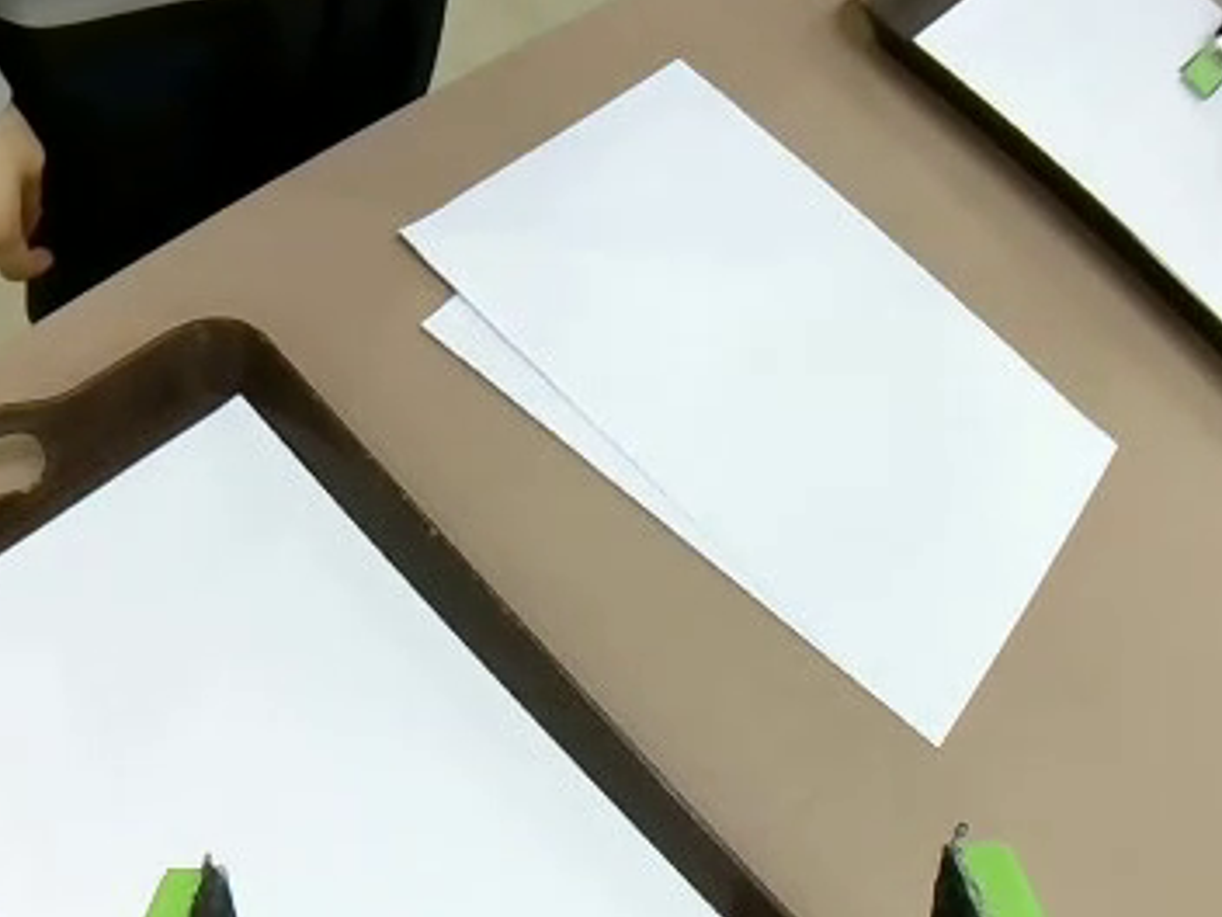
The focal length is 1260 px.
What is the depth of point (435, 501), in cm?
52.3
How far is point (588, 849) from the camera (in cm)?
46.5
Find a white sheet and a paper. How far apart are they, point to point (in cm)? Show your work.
White sheet: pixel (869, 460), depth: about 57.5 cm
Paper: pixel (189, 675), depth: about 46.3 cm
Difference in the image plane: about 30.0 cm
Depth difference = 57.5 - 46.3 = 11.2 cm
Straight-line distance = sqrt(difference in the image plane^2 + depth difference^2) = sqrt(30.0^2 + 11.2^2) = 32.0 cm
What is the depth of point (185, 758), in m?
0.449
